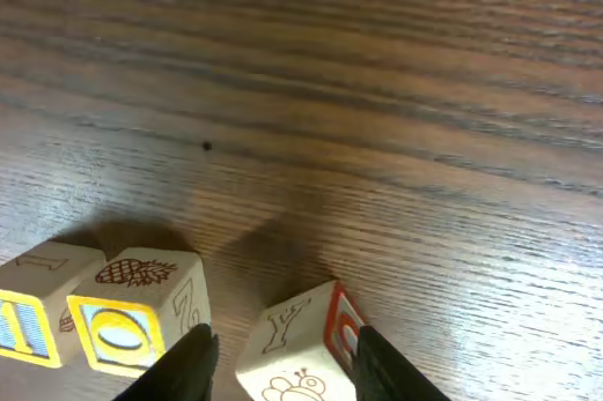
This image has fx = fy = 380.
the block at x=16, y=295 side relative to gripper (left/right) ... Left.
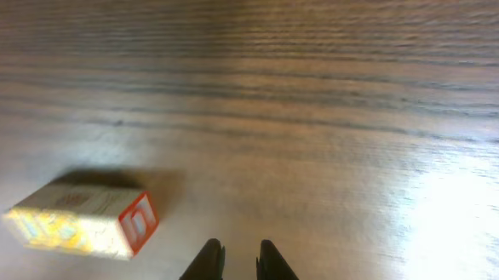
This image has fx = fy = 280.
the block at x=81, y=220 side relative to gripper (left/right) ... Left.
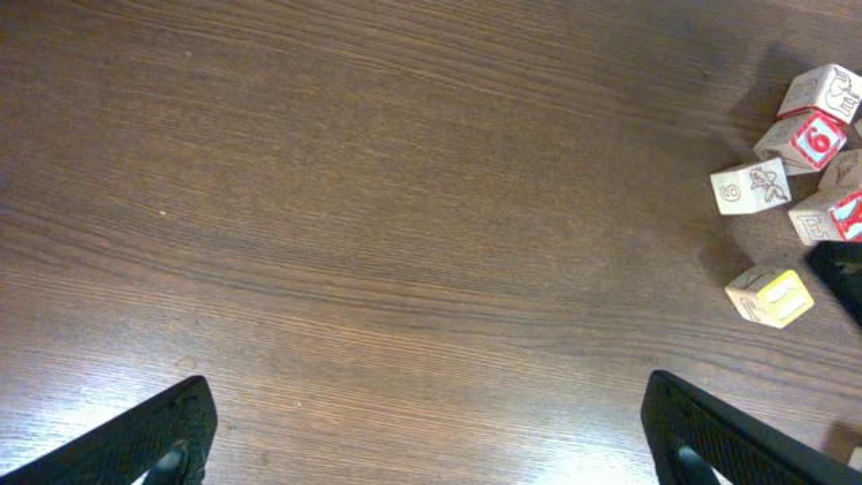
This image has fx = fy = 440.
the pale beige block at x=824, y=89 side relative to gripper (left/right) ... Right.
